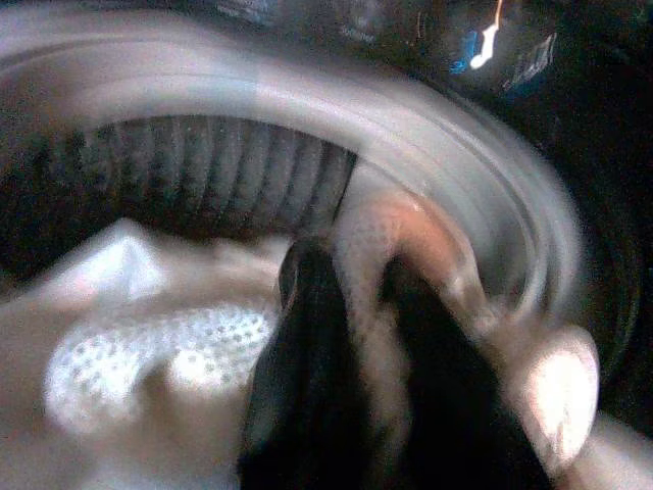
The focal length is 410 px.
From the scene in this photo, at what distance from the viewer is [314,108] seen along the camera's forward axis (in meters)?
0.425

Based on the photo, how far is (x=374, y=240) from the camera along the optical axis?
82 mm

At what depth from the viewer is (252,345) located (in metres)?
0.075

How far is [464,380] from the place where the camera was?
65 mm

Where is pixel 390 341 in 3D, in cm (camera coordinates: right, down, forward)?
(1.0, 1.5, 6.3)

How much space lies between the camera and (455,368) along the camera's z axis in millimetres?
66

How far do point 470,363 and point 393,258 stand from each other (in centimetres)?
2.5

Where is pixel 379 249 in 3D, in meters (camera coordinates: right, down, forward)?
(0.010, 0.002, 0.081)

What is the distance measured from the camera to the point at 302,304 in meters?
0.064

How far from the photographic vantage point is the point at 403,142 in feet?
1.435

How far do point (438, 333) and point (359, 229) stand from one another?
1.15 inches

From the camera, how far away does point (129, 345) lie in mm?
71

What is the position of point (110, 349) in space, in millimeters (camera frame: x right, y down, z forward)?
(-37, 19, 70)

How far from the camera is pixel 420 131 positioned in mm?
421

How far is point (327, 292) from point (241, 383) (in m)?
0.023
